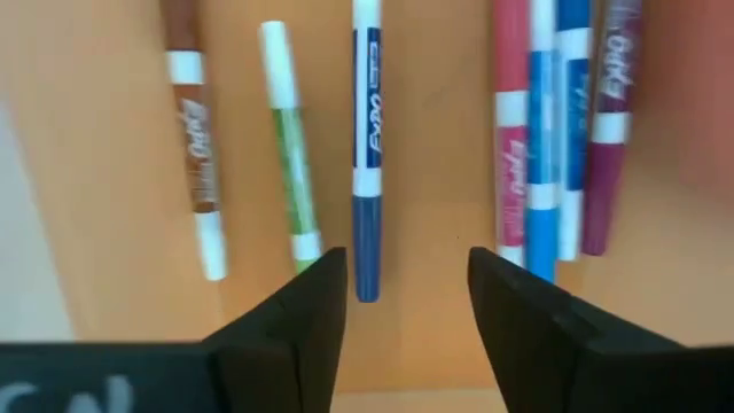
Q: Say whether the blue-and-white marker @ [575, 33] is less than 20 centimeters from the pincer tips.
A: yes
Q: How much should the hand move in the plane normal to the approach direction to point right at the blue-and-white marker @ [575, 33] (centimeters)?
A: You'd move 5.9 centimeters to the right and 6.7 centimeters up.
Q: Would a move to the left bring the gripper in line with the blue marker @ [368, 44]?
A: yes
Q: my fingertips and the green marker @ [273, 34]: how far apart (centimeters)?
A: Close to 9.5 centimeters.
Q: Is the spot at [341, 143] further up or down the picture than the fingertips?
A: The spot at [341, 143] is further up in the picture.
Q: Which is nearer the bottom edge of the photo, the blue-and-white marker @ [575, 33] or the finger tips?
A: The finger tips are nearer the bottom of the photo than the blue-and-white marker @ [575, 33].
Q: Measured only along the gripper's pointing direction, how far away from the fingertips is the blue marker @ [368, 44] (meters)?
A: That'd be 0.045 meters.
